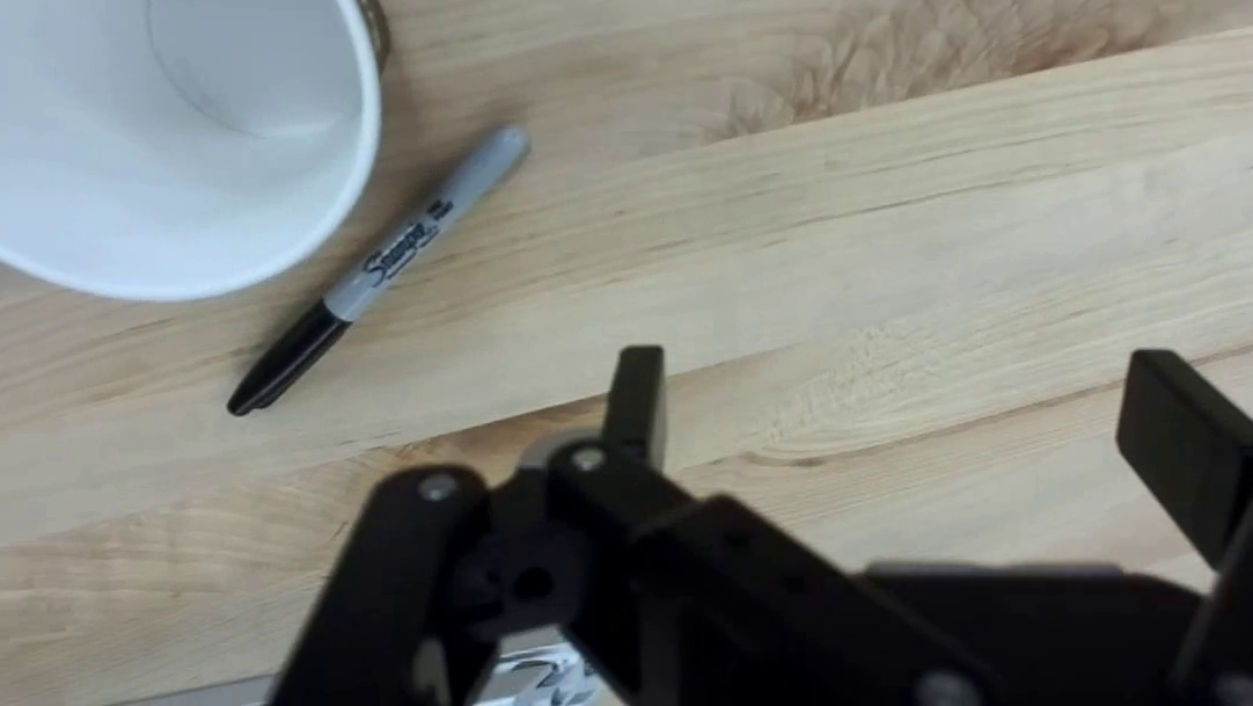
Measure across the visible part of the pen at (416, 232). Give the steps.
Real span ≈ 13.4 cm
Opposite edges: (231, 413), (522, 131)
Apparent span = √((522 - 231)² + (413 - 131)²) = 405 px
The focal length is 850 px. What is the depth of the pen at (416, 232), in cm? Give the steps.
Depth = focal length × real span / apparent span = 850 × 13.4 / 405 = 28.1 cm
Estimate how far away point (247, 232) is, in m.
0.192
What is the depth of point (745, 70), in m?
0.290
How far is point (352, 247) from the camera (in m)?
0.282
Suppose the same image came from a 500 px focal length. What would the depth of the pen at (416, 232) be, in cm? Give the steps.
Depth = focal length × real span / apparent span = 500 × 13.4 / 405 = 16.5 cm
